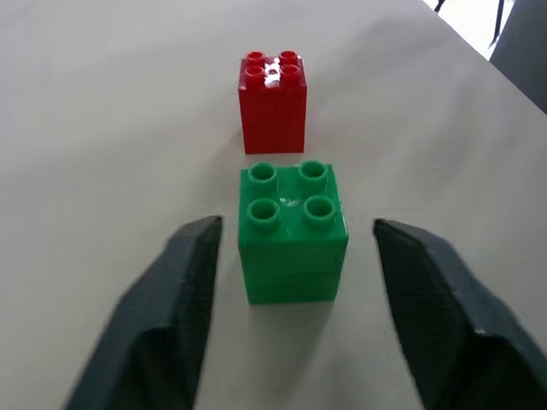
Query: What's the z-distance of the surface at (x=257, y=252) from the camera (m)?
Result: about 0.100 meters
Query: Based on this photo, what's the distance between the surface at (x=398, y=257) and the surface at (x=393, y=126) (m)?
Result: about 0.123 meters
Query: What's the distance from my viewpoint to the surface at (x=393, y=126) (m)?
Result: about 0.190 meters
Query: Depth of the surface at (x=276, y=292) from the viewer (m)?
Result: about 0.117 meters
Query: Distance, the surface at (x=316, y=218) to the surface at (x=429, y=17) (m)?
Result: about 0.269 meters
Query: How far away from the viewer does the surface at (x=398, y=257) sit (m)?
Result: about 0.086 meters
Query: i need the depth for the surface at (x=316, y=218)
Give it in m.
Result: about 0.096 meters
